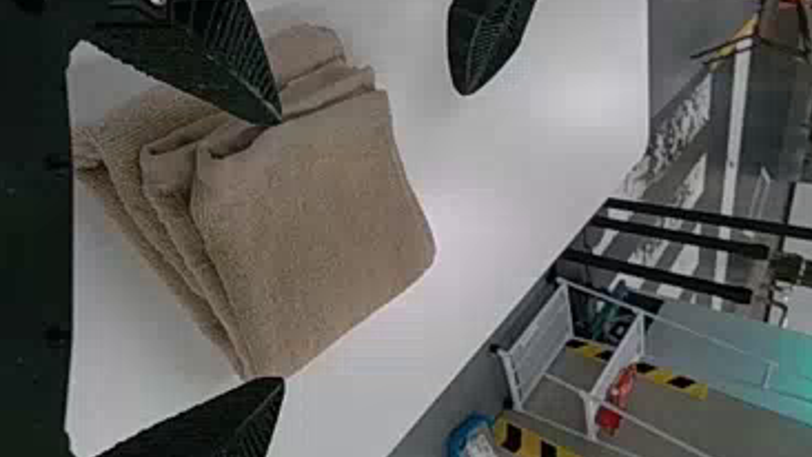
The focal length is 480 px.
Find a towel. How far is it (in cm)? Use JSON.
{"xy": [269, 218], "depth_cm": 29.1}
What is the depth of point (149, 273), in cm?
29.8
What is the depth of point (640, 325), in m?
2.23
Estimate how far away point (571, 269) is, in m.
2.60
